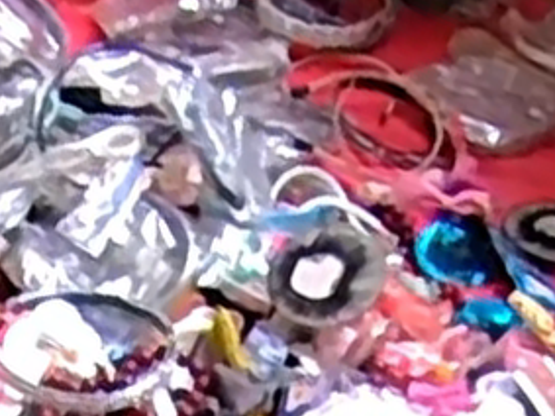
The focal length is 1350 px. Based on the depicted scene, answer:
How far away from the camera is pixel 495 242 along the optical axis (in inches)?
47.79

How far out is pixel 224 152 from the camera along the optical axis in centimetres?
113.0

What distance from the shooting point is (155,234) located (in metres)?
1.129

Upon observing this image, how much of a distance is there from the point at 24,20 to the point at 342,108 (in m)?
0.378

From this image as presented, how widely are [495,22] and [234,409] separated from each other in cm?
71.9

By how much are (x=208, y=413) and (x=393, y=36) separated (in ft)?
2.109

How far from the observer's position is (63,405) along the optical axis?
3.280ft

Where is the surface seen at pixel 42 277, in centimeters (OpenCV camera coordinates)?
(-19.7, 5.8, 113.4)

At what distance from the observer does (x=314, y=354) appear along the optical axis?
3.485 feet

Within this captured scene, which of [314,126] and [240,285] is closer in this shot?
[240,285]

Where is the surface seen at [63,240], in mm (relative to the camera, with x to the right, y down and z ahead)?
(-175, 26, 1106)

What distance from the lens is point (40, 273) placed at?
3.717 feet

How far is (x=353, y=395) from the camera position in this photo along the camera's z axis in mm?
999

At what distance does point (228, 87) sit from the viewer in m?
1.281

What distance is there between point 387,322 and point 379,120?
398mm

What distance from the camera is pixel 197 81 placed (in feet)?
3.810

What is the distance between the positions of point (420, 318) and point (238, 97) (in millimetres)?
325

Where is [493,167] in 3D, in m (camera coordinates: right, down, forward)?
(0.215, -0.040, 1.341)

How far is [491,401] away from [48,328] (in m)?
0.344
